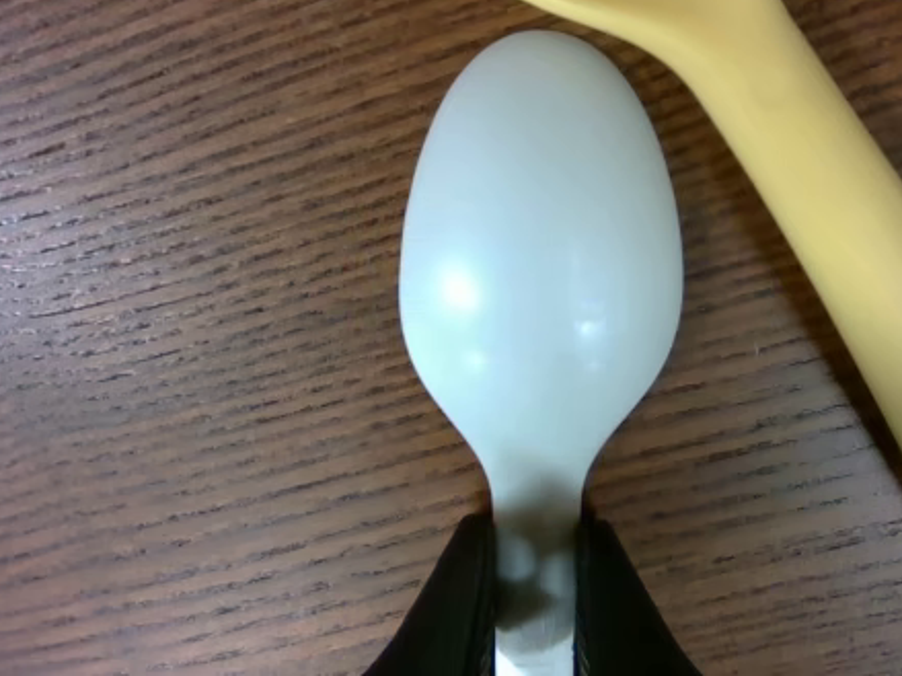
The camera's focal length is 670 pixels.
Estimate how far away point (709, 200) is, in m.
0.086
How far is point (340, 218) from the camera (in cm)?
8.7
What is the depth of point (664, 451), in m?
0.095
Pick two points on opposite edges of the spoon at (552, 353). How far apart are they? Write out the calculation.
True span ≈ 3.3 cm
Opposite edges: (409, 353), (666, 353)
Span in the image = 666 - 409 = 257 px
